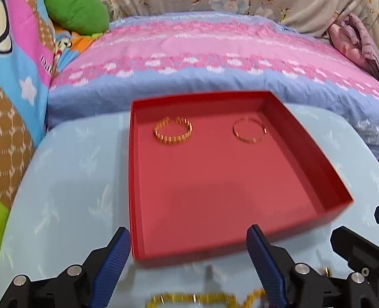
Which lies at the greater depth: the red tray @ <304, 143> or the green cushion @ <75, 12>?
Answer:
The green cushion
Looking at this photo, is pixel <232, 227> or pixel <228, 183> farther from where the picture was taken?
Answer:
Pixel <228, 183>
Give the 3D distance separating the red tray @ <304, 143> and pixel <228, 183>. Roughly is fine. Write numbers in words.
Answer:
One hundred twenty-eight millimetres
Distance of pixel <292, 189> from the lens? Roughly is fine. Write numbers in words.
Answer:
Two hundred fifty millimetres
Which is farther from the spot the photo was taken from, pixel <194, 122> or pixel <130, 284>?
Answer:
Pixel <194, 122>
